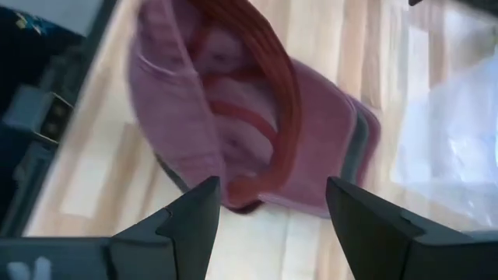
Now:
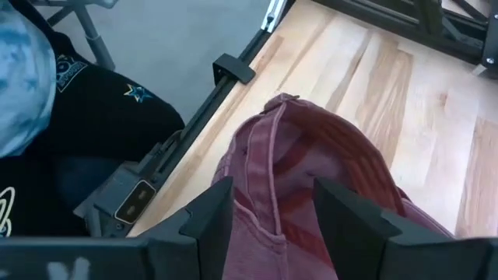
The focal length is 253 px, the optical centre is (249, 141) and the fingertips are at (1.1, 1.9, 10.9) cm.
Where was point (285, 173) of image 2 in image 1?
[196, 58]
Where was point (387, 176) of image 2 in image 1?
[278, 43]
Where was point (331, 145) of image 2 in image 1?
[228, 22]
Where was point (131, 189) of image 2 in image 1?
[46, 104]
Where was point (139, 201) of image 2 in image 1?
[59, 118]
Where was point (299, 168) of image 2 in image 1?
[205, 49]
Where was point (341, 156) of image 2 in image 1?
[239, 32]
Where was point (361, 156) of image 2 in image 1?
[255, 29]
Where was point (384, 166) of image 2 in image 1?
[274, 34]
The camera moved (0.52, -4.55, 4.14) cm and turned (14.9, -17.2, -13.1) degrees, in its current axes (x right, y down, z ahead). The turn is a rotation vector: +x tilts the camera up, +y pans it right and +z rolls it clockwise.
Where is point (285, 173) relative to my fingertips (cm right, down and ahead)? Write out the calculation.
In image 1: (196, 58)
Lens distortion: small
Corrected for the turn = (196, 58) rotated by (-14.9, 17.2, 13.1) degrees = (285, 126)
Shift in y = 126 - 173 = -47 px
Pixels from centre = 126 - 141 = -15 px
Depth = (focal length * move down - pixels from centre * move ahead) / shift = (253 * (-4.55) - (-15) * 4.14) / (-47) = (-1151.15 - (-62.1)) / (-47) = -1089.05 / (-47) = 23.2 cm
Right of the camera = (x - centre x) * depth / focal length = (285 - 249) * 23.2 / 253 = 3.3 cm
Down from the camera = (y - centre y) * depth / focal length = (173 - 141) * 23.2 / 253 = 2.9 cm
From the fingertips = (right, down, depth) - fingertips = (3.3, 2.9, 23.2) - (1.1, 1.9, 10.9) = (2.2, 1.0, 12.3) cm
Between the fingers? no
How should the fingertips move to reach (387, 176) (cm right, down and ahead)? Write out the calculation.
In image 1: (278, 43)
Lens distortion: small
Corrected for the turn = (278, 43) rotated by (-14.9, 17.2, 13.1) degrees = (371, 126)
Shift in y = 126 - 176 = -50 px
Pixels from centre = 126 - 141 = -15 px
Depth = (focal length * move down - pixels from centre * move ahead) / shift = (253 * (-4.55) - (-15) * 4.14) / (-50) = (-1151.15 - (-62.1)) / (-50) = -1089.05 / (-50) = 21.8 cm
Right of the camera = (x - centre x) * depth / focal length = (387 - 249) * 21.8 / 253 = 11.9 cm
Down from the camera = (y - centre y) * depth / focal length = (176 - 141) * 21.8 / 253 = 3.0 cm
From the fingertips = (right, down, depth) - fingertips = (11.9, 3.0, 21.8) - (1.1, 1.9, 10.9) = (10.8, 1.1, 10.9) cm
Between the fingers? no
